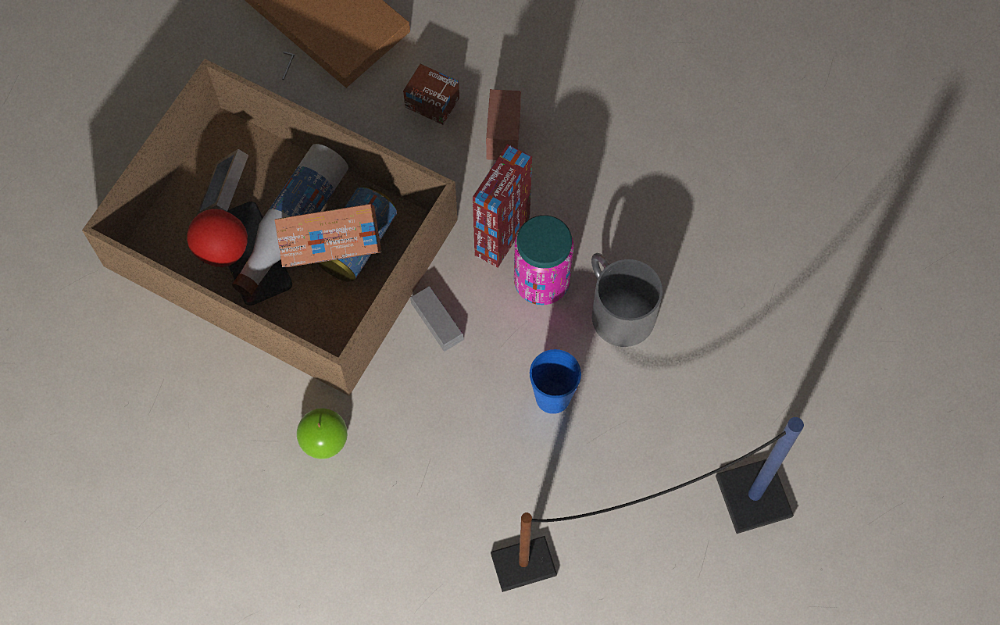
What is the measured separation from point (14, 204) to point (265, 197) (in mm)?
357

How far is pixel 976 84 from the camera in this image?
7.369ft

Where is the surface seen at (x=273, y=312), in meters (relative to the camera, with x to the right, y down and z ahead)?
(-0.313, -0.001, 2.108)

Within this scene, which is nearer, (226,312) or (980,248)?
(226,312)

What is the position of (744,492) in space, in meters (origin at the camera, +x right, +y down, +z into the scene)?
(0.320, 0.236, 2.000)

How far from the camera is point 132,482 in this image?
202.0 centimetres

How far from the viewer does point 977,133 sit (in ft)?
7.269

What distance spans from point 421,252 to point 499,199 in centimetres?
15.6

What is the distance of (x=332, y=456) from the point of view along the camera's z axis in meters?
2.011

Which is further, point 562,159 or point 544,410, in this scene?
point 562,159

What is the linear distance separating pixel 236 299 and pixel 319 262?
0.417 feet

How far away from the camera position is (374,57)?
2.246m

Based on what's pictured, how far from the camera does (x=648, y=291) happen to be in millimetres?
2088

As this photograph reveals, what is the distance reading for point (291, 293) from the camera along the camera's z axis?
2.119 meters

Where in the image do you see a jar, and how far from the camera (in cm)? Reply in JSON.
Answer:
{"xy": [543, 259], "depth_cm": 199.0}

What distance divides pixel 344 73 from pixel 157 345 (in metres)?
0.480

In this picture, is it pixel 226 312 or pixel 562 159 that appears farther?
pixel 562 159

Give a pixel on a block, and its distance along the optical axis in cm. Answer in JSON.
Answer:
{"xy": [437, 318], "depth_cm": 208.1}

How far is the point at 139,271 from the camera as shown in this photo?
6.758ft
